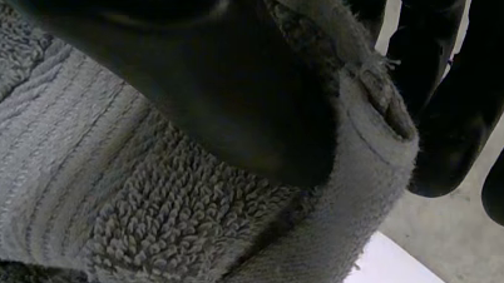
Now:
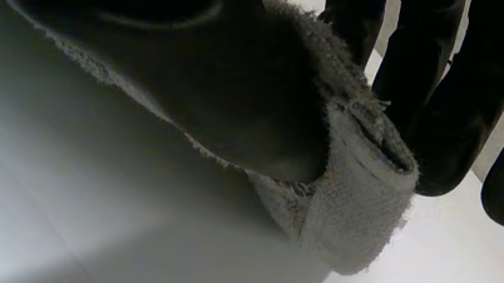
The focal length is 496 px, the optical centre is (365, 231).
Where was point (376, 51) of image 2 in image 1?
hidden
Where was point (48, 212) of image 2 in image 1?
out of view
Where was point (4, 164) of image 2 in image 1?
out of view
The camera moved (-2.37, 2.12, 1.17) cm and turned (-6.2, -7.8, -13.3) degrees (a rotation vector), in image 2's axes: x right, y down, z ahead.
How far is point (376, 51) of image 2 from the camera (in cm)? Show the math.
In image 1: hidden, so can't triangulate
Estimated depth ~ 65.7 cm
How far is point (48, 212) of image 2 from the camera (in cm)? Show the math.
In image 1: out of view, so can't triangulate
Estimated depth ~ 18.2 cm
